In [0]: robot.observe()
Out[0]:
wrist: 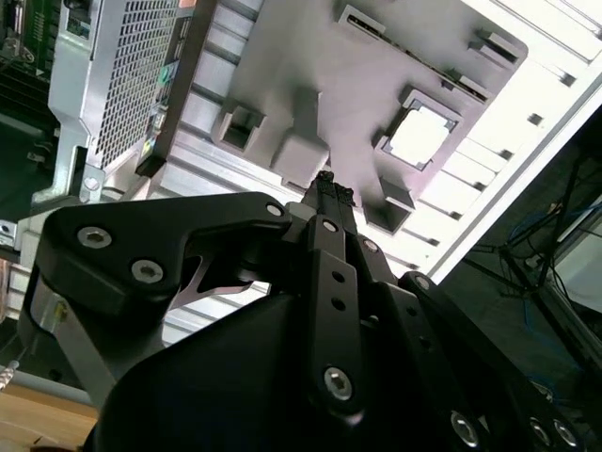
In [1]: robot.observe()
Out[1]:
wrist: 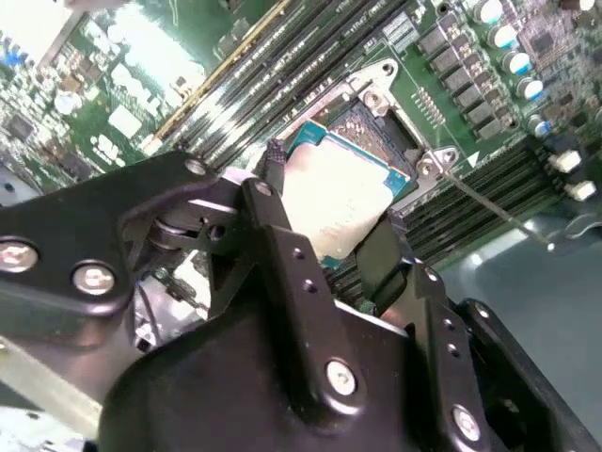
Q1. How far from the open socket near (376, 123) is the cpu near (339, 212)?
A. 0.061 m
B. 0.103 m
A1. A

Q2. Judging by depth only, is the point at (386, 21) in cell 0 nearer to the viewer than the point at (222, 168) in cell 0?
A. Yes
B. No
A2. A

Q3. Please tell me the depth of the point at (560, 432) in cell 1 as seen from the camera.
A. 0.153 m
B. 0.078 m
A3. B

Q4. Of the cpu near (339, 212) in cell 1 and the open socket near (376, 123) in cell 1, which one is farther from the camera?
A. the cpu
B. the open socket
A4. B

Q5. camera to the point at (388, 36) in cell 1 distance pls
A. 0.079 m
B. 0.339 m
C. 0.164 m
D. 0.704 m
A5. C

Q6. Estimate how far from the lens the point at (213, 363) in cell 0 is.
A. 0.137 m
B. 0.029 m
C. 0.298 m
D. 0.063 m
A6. D

